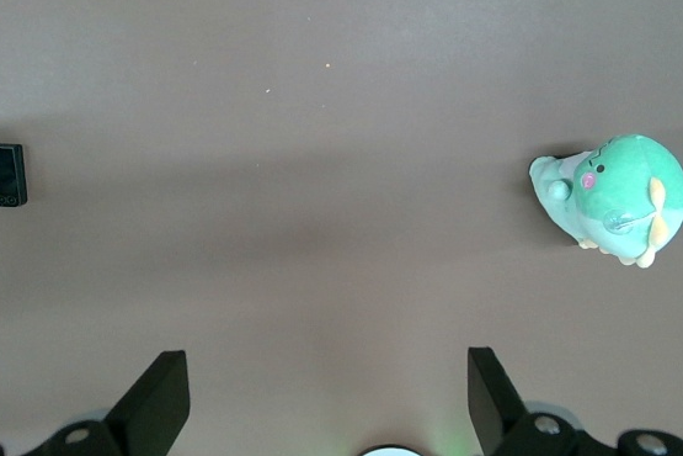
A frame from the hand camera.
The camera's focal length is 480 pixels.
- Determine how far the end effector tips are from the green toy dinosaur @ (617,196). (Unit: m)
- The gap is 0.397 meters.
